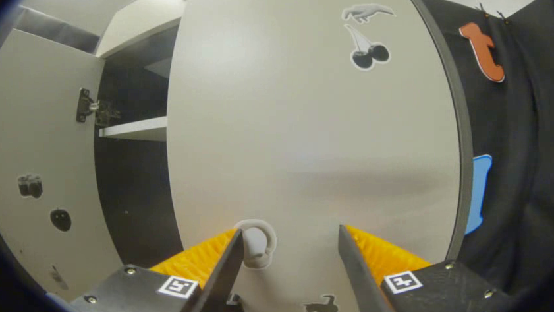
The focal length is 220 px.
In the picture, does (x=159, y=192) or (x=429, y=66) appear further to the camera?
(x=159, y=192)

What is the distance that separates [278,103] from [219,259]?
12.7 centimetres

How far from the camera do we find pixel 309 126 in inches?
6.02

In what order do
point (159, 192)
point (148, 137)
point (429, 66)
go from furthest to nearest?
1. point (159, 192)
2. point (148, 137)
3. point (429, 66)

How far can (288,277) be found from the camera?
0.155 m

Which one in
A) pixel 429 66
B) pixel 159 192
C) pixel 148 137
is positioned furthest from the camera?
pixel 159 192

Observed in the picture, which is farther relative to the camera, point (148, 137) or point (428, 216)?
point (148, 137)

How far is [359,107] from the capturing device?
15.0 cm

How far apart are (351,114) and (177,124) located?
0.139 metres

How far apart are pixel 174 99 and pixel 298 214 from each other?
0.480 feet

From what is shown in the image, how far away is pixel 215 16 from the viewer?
0.155 m

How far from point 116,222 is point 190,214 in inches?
10.87

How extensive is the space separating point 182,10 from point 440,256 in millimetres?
454

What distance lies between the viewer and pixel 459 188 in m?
0.142

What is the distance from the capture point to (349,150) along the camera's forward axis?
15.1 centimetres

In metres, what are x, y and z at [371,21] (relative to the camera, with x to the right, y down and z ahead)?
(0.089, -0.144, 0.148)

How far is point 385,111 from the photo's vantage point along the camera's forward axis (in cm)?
14.9

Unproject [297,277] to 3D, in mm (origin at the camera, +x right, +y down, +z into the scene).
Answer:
(16, 119, 155)

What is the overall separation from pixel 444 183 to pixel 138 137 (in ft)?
1.517

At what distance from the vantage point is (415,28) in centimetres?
14.2

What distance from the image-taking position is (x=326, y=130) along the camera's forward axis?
152mm

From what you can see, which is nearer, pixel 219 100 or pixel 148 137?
pixel 219 100

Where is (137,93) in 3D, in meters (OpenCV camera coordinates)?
(-0.297, -0.140, 0.357)
